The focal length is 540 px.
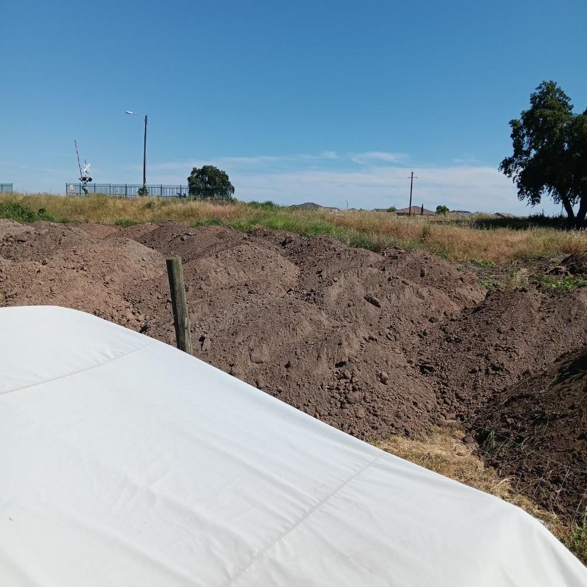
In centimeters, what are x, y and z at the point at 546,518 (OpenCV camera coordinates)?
(185, 164, 397)

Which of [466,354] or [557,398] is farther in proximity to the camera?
[466,354]

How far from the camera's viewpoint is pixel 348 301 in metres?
8.30

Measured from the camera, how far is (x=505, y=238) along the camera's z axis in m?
16.6

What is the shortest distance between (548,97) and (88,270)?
3010 centimetres

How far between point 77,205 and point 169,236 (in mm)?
14532

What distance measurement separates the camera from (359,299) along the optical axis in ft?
27.5

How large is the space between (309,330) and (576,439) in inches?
131

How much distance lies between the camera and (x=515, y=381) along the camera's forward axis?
252 inches

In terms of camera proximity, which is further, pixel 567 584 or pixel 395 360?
pixel 395 360

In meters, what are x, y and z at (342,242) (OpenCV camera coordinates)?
(1.30, -1.34, 14.37)

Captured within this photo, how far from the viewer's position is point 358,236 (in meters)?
16.4

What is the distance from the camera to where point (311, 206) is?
3866cm

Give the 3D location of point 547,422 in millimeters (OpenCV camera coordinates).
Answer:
(2325, 1185, 4977)

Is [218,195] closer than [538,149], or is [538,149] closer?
[538,149]

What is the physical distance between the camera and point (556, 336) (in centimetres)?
727

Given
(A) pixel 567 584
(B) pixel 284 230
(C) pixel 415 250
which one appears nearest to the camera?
(A) pixel 567 584

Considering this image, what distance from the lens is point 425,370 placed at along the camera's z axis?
688cm

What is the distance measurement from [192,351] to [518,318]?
4.61 m

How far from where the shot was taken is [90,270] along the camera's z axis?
10406mm

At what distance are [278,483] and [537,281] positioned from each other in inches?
389

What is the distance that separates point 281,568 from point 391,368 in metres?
4.73

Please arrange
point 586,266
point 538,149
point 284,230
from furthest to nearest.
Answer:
point 538,149 → point 284,230 → point 586,266
